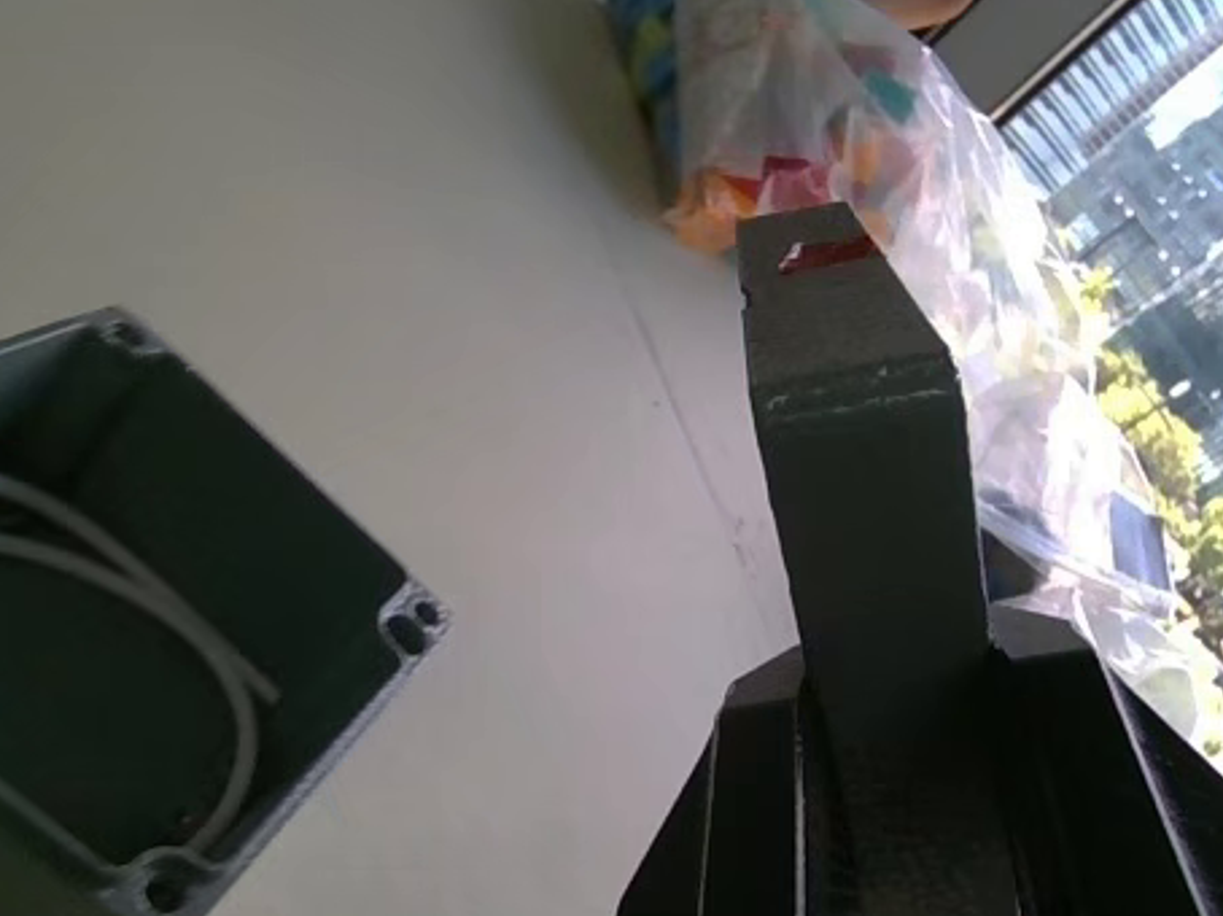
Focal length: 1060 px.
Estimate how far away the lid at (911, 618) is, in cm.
8.4
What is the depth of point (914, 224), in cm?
54.5
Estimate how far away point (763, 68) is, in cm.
46.5
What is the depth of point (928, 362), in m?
0.076
